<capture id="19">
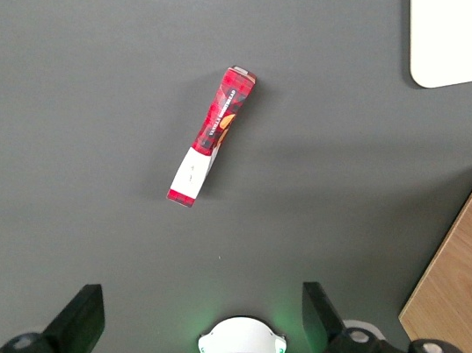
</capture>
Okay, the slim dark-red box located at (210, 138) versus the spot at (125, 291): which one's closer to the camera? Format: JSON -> {"value": "slim dark-red box located at (210, 138)"}
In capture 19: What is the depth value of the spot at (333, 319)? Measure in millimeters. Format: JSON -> {"value_mm": 116}
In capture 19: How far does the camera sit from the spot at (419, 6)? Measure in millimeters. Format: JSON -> {"value_mm": 504}
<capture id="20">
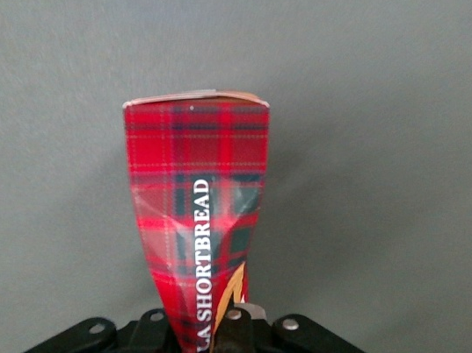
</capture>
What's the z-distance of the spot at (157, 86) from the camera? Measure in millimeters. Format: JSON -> {"value_mm": 197}
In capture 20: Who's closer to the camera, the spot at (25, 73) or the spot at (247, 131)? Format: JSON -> {"value": "spot at (247, 131)"}
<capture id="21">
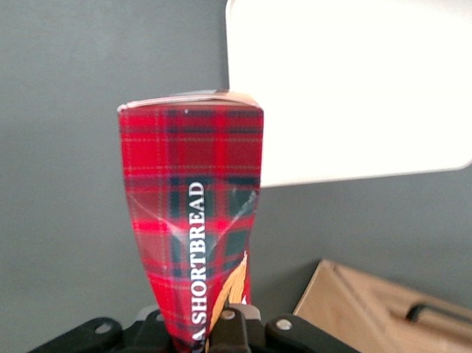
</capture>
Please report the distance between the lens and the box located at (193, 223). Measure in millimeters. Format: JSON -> {"value_mm": 92}
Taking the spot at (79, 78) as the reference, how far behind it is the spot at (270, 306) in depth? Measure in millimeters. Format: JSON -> {"value_mm": 146}
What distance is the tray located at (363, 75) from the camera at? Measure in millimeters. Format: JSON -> {"value_mm": 482}
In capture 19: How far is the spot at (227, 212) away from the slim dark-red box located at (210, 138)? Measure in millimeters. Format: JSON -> {"value_mm": 177}
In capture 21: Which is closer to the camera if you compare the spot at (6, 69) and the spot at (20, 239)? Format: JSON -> {"value": "spot at (6, 69)"}
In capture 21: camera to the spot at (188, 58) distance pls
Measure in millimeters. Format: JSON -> {"value_mm": 441}
